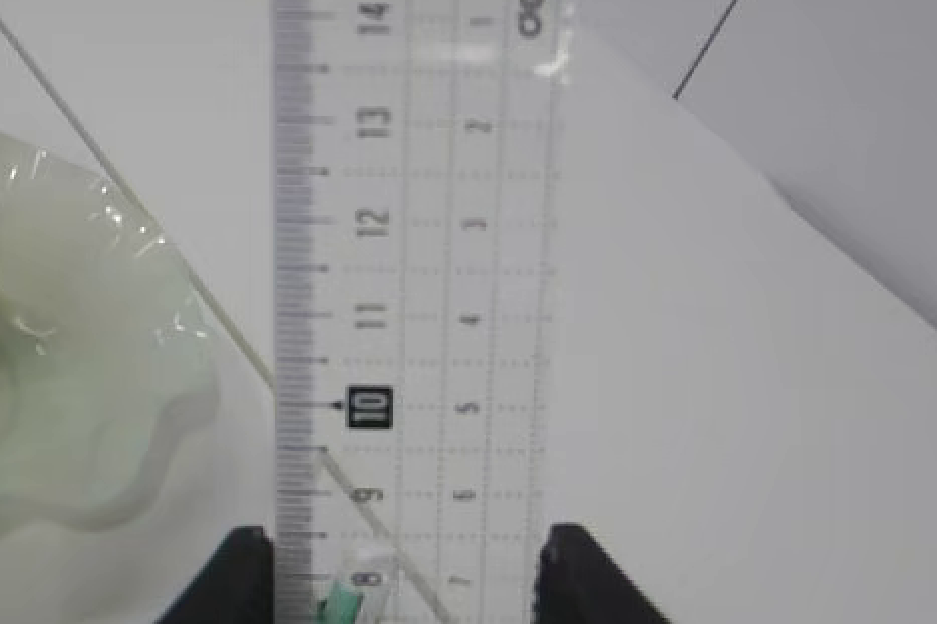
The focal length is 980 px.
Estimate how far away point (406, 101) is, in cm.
9.7
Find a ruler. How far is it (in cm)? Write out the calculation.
Position in the image: (416, 17)
Opposite edges: (277, 387), (542, 387)
Size in the image = 542 - 277 = 265 px
Actual size ≈ 2.8 cm
Distance = focal length * actual size / size in the image = 980 * 2.8 / 265 = 10.4 cm
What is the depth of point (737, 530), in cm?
52.2
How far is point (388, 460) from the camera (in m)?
0.104
